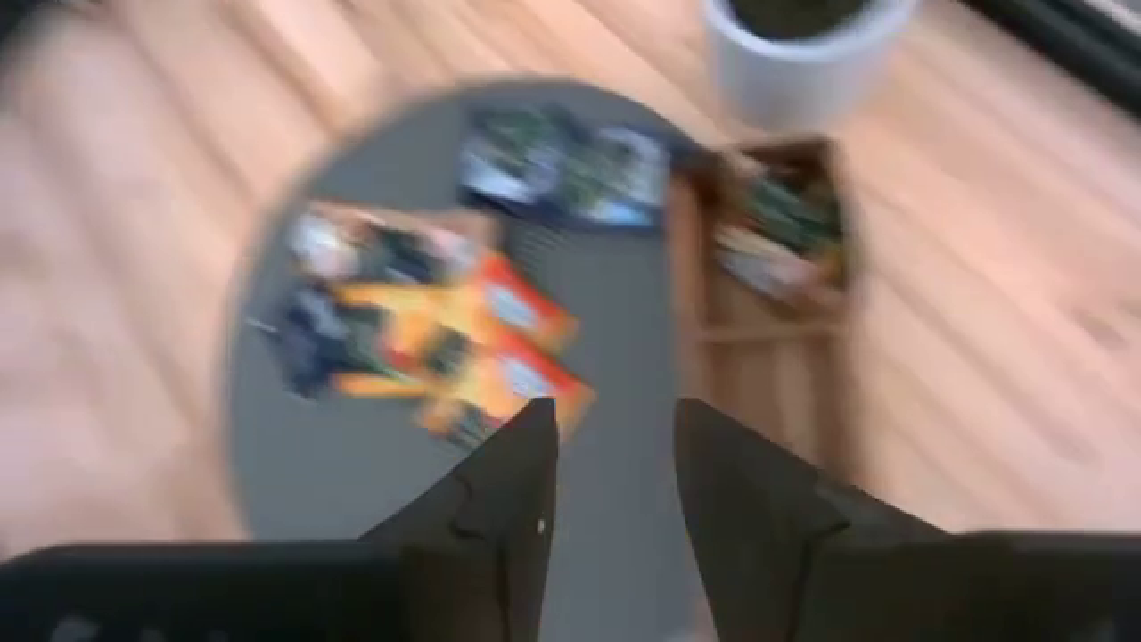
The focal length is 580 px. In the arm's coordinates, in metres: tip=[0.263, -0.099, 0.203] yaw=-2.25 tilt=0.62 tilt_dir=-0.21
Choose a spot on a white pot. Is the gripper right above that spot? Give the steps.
White pot: at (794, 82)
Where the gripper would land: (706, 428)
Offset right in the image: about 0.051 m
Offset up in the image: about 0.160 m
Image right, in the arm's axes = (cos(yaw), sin(yaw)) = (cos(-2.25), sin(-2.25)) = (-0.628, -0.778)
Image up, in the arm's axes = (-sin(yaw), cos(yaw)) = (0.778, -0.628)
Move = offset right * image right + offset up * image up = 0.051 * (-0.628, -0.778) + 0.160 * (0.778, -0.628) = (0.092, -0.140) m
Goal = tip + move = (0.263, -0.099) + (0.092, -0.140) = (0.355, -0.239) m
Length of the move = sqrt(0.092^2 + (-0.140)^2) = 0.168 m
Lined up (within 0.02 m)? 0.168 >= 0.02, so no
